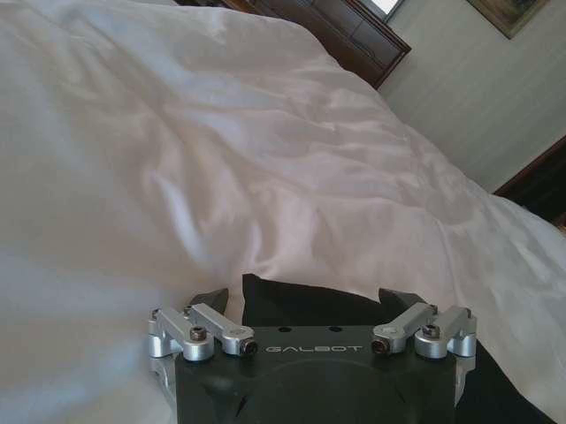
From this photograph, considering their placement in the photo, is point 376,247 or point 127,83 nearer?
point 127,83

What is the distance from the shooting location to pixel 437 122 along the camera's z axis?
313.5 cm

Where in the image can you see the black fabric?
[301, 304]

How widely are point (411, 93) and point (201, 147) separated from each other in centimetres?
319.1

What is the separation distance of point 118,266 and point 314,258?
13.8 cm

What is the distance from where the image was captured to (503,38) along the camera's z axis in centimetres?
276.0

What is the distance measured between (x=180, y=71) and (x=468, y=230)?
54.9 centimetres

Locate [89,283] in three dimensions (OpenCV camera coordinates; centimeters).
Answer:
(-7.8, 2.7, 13.9)

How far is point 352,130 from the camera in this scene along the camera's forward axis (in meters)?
0.62

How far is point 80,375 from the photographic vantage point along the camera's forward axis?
0.12m

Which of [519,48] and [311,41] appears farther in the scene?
[519,48]

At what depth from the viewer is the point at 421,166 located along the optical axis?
0.75 metres

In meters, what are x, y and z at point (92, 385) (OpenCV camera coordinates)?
(-0.066, 0.058, 0.118)

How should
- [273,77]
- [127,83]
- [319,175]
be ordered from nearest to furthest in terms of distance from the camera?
[127,83] < [319,175] < [273,77]

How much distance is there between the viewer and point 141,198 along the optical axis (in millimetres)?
191

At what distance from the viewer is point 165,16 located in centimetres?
37.9

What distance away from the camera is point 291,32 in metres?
0.94

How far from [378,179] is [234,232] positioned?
0.30 meters
